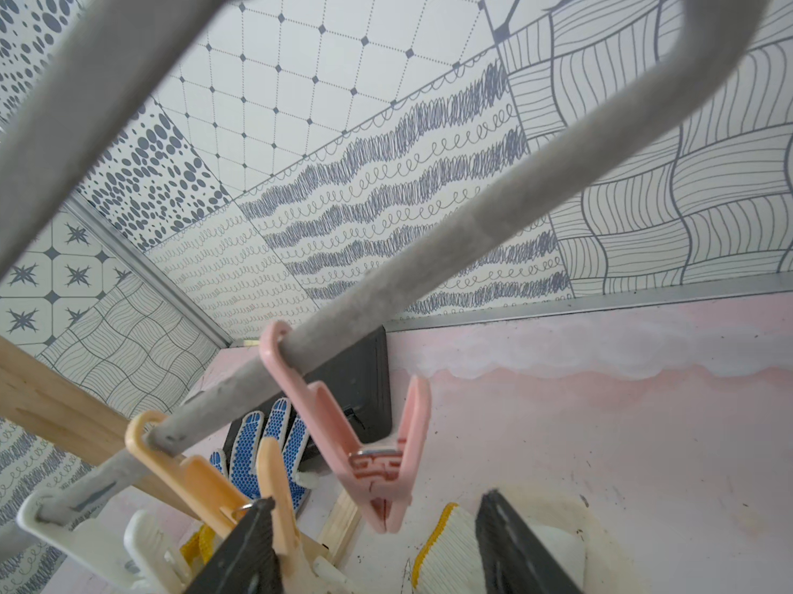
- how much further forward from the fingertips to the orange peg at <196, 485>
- approximately 2.2 centimeters
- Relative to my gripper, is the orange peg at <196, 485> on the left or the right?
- left
